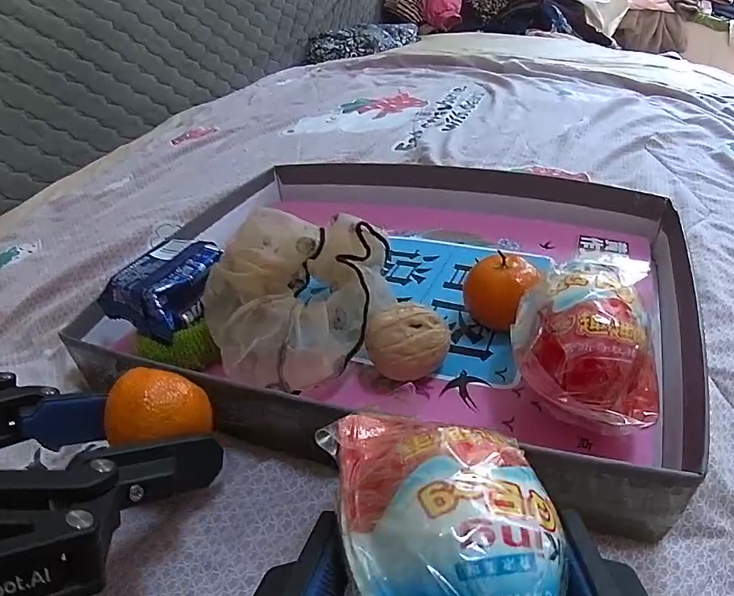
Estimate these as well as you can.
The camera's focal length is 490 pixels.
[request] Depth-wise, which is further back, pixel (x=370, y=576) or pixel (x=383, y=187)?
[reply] pixel (x=383, y=187)
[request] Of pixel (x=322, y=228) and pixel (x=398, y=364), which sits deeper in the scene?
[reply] pixel (x=322, y=228)
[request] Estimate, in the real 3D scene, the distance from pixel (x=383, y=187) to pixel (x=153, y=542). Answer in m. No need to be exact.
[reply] 0.28m
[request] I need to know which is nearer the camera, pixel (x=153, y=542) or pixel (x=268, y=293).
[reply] pixel (x=153, y=542)
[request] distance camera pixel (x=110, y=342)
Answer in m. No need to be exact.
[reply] 0.26m
